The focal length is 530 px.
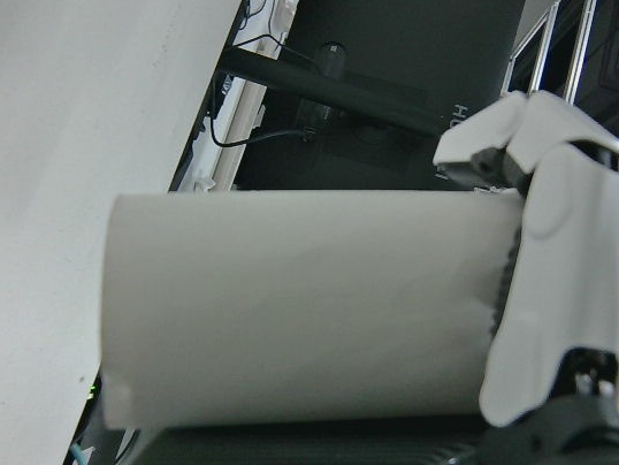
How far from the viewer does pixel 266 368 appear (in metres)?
0.147

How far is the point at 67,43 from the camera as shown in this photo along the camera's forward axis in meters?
0.290

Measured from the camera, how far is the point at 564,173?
0.096 metres

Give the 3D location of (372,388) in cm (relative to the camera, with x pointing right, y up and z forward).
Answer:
(1.7, -4.1, 13.9)

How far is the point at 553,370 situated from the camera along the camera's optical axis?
0.287 ft

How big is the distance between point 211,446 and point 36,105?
0.759ft

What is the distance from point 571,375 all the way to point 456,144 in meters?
0.052

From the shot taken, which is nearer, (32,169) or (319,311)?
(319,311)

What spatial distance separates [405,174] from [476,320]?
614 mm

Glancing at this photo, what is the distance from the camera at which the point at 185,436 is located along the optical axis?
0.119 metres

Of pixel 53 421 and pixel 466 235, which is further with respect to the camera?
pixel 53 421

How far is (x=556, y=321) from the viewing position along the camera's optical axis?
8.9 centimetres

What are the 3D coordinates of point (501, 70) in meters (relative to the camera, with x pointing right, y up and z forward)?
(0.265, 0.224, 0.734)

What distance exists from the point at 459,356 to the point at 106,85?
30.8 cm

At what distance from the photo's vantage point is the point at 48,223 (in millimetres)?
326

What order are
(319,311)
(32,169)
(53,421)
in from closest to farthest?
(319,311) < (32,169) < (53,421)

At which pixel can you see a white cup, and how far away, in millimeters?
(299,306), 110 millimeters

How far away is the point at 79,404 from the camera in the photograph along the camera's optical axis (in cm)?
46.1
